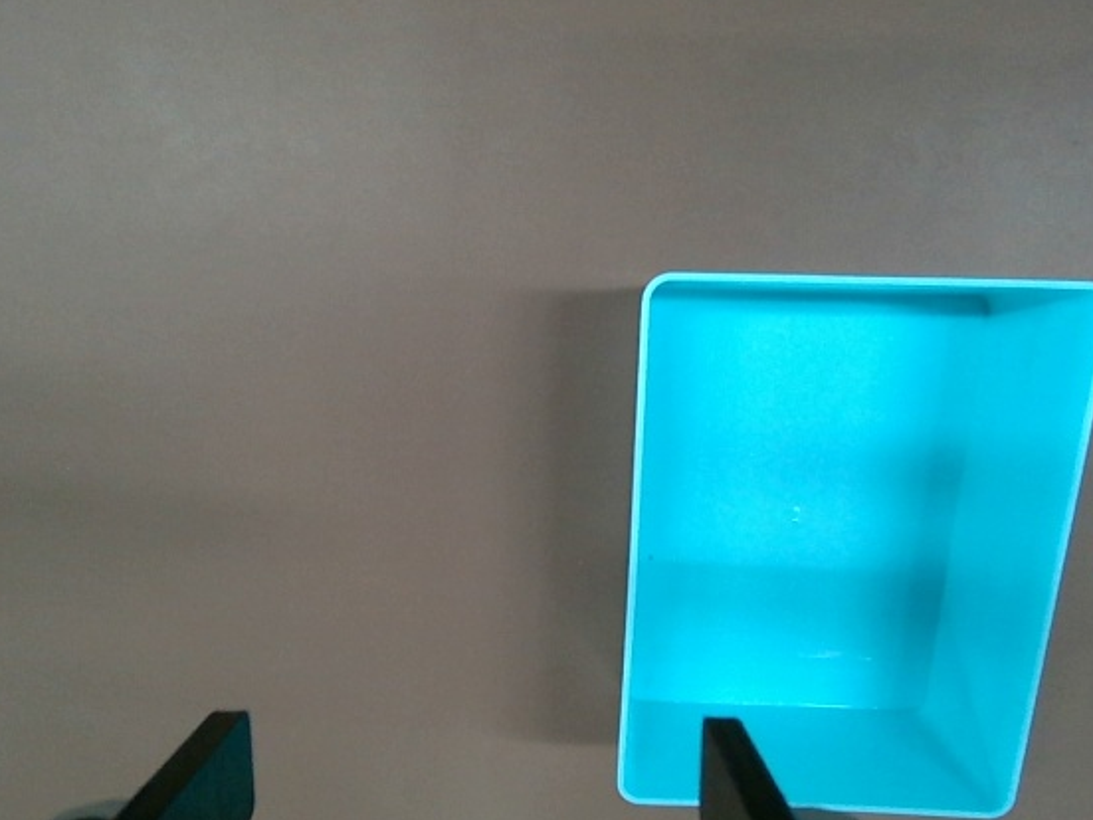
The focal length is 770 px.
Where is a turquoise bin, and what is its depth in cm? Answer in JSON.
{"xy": [860, 446], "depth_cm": 50.7}
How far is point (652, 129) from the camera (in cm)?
47.6
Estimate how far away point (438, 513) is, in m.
0.542
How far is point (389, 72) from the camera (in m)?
0.476
